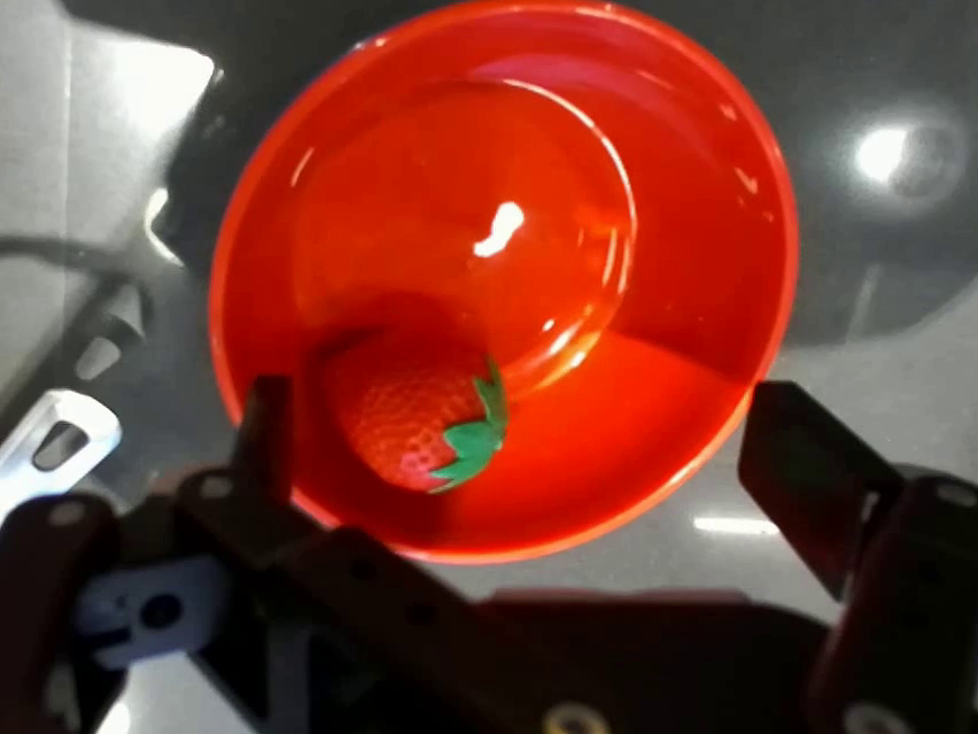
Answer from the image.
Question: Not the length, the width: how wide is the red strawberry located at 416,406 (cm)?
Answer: 4.1

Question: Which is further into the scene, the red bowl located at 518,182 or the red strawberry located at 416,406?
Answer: red bowl

